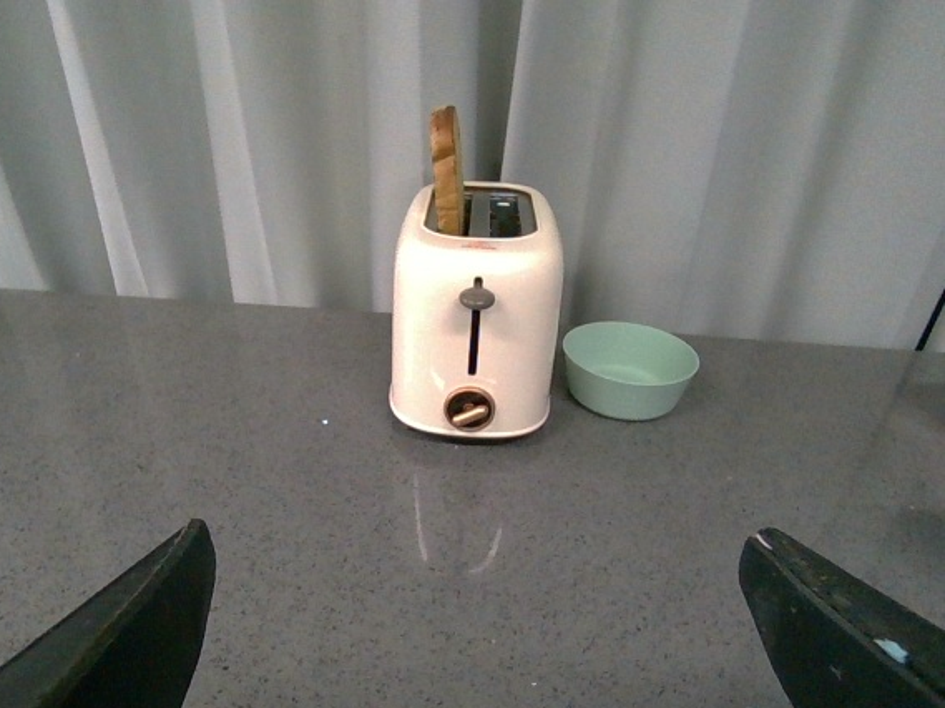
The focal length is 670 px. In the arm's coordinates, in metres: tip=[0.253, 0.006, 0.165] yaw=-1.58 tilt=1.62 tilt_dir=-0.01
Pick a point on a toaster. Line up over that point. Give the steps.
Toaster: at (477, 295)
Where the gripper would land: below the image
Error right in the image ≈ 0.038 m
Error up in the image ≈ 0.360 m
Image right, in the arm's axes = (cos(yaw), sin(yaw)) = (cos(-1.58), sin(-1.58)) = (-0.009, -1.000)
Image up, in the arm's axes = (-sin(yaw), cos(yaw)) = (1.000, -0.009)
Move = error right * image right + error up * image up = 0.038 * (-0.009, -1.000) + 0.360 * (1.000, -0.009) = (0.360, -0.041) m
New position = tip + move = (0.253, 0.006) + (0.360, -0.041) = (0.613, -0.035) m
Distance to move = sqrt(0.360^2 + (-0.041)^2) = 0.362 m
Lined up before moving (within 0.02 m)? 0.362 >= 0.02, so no
